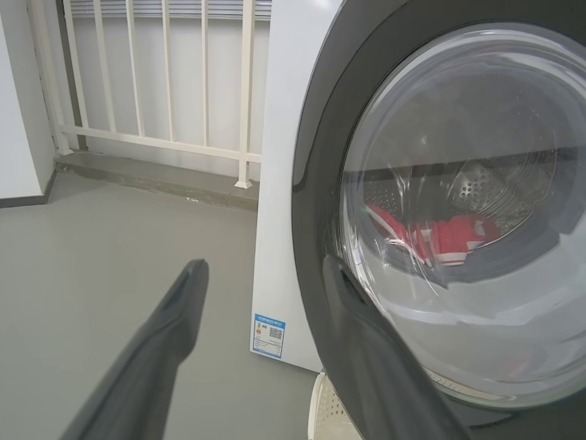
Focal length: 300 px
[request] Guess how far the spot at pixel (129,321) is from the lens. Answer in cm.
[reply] 62.3 centimetres
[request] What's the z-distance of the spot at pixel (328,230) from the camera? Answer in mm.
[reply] 418 millimetres
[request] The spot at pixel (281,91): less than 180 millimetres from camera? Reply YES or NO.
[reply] NO
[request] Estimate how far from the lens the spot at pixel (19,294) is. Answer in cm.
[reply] 62.9 centimetres
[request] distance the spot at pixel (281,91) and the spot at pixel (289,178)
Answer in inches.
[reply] 4.4 inches
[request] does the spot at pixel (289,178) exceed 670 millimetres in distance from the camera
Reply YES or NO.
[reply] NO
